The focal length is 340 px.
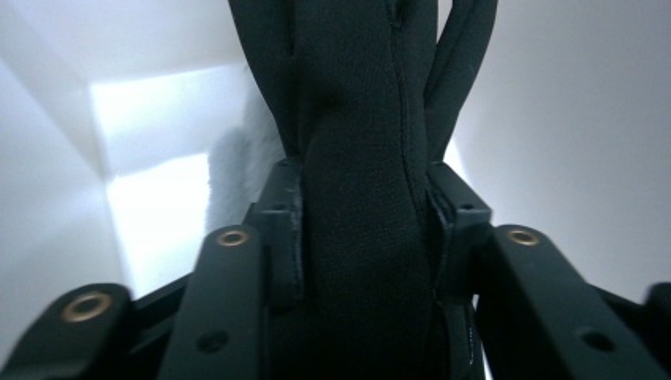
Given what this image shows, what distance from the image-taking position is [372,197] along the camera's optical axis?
0.085 m

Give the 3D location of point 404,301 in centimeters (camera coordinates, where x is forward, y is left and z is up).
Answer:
(8.5, -1.7, -2.8)

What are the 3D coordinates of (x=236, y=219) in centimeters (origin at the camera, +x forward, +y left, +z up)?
(19.1, 5.5, -1.6)

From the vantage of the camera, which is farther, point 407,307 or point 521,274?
point 407,307

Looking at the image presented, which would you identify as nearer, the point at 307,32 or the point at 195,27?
the point at 307,32

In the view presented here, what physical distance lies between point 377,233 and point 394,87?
0.119 feet

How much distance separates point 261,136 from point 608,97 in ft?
0.894

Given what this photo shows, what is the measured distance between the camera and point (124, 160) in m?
0.187

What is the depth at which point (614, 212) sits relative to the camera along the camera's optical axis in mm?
245

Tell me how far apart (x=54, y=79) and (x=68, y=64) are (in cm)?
1.7

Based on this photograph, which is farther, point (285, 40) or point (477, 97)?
point (477, 97)

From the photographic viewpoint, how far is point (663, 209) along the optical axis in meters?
0.253

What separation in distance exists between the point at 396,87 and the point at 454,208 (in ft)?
0.107

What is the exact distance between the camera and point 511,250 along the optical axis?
7.1cm

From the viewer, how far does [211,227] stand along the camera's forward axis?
18.8 cm

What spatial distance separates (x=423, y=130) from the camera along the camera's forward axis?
91 millimetres

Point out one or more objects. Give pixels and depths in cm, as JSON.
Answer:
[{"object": "black glove", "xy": [361, 143], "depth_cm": 8.5}]

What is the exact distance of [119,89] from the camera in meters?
0.194
